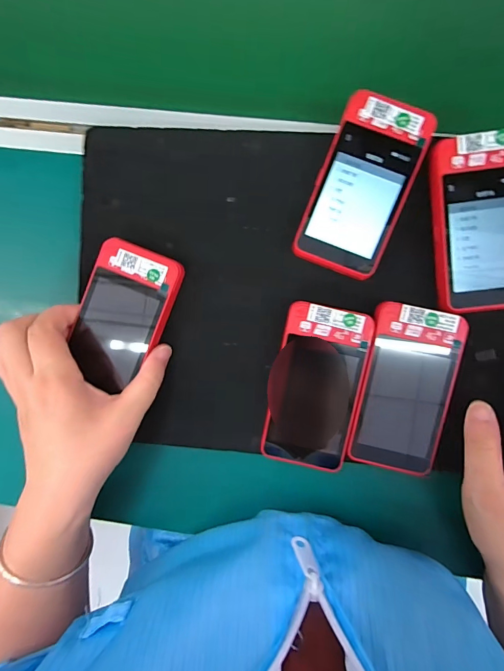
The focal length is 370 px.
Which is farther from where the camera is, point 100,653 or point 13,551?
point 13,551

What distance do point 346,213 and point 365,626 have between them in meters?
0.25

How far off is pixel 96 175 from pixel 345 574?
0.33m

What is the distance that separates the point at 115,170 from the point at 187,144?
0.201 ft

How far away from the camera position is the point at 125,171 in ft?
0.96

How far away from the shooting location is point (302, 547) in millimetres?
223

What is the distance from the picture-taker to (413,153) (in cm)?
25.5

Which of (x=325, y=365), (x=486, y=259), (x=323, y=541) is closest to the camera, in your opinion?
(x=323, y=541)

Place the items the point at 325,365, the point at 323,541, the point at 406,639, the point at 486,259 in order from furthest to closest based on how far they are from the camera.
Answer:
the point at 325,365
the point at 486,259
the point at 323,541
the point at 406,639

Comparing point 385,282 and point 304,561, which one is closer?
point 304,561

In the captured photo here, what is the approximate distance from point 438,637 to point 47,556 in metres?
0.24

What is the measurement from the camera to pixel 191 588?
0.23 metres

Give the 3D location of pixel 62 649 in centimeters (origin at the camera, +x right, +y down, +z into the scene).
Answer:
(-11.2, 18.6, 21.9)

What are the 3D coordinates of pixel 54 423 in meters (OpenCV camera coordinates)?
(-0.126, 0.056, 0.237)

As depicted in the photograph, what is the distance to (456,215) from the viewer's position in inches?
10.11

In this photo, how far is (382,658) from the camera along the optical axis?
0.19 meters

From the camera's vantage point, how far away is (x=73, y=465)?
24.2 centimetres

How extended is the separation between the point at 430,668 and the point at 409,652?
0.035 ft

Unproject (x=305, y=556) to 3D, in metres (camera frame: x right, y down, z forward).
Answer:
(0.031, 0.128, 0.215)

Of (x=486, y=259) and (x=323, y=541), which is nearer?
(x=323, y=541)

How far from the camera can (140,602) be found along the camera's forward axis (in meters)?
0.23

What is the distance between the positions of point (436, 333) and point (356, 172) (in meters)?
0.13

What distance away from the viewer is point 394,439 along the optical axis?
0.28 meters
